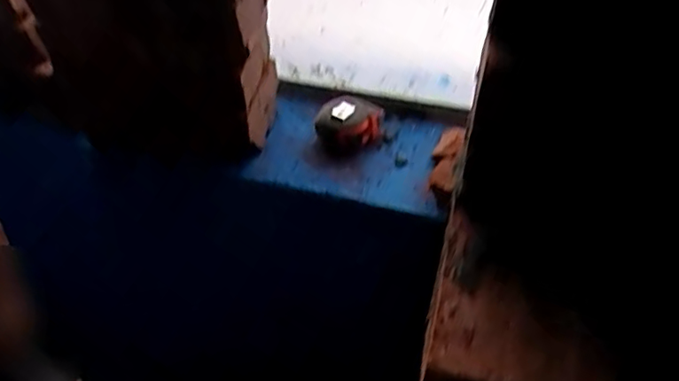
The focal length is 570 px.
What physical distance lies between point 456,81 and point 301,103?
200 millimetres

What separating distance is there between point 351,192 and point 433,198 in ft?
0.309

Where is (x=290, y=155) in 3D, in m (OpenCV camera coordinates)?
(-0.060, -0.043, 0.697)

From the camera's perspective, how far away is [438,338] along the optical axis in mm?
336

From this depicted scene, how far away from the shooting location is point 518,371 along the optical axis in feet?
1.053

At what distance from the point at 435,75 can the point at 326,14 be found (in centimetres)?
15.0

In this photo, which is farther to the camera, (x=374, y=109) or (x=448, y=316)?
(x=374, y=109)

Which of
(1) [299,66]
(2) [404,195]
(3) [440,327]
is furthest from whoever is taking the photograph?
(1) [299,66]

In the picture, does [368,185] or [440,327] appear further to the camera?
[368,185]

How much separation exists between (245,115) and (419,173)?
0.213 m

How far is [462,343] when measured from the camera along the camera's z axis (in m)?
0.334

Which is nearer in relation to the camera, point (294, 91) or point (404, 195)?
point (404, 195)

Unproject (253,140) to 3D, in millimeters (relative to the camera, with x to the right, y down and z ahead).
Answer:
(-99, -58, 658)

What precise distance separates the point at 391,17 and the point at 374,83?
0.268ft

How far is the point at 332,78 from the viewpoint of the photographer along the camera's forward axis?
0.731 m

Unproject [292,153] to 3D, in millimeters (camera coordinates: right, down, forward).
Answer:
(-58, -45, 700)

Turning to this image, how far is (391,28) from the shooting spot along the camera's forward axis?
2.286 feet

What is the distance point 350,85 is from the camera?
728mm

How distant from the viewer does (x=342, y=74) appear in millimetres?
722

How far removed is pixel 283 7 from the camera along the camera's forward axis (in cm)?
65.8

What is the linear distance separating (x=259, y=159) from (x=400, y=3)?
251 millimetres

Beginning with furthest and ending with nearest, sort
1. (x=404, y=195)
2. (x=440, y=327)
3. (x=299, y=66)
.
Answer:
(x=299, y=66), (x=404, y=195), (x=440, y=327)

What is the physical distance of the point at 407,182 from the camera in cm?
67.2
